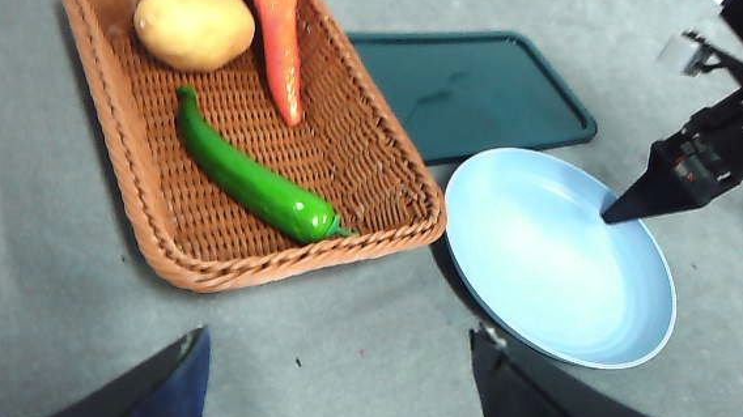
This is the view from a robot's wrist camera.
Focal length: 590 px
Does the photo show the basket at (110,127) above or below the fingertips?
Above
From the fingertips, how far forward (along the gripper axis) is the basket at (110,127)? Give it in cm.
22.0 cm
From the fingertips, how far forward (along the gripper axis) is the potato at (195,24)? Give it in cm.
31.5 cm
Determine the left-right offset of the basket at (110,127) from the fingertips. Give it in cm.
Left 13.2 cm
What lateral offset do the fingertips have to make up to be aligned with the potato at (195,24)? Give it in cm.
Left 10.1 cm
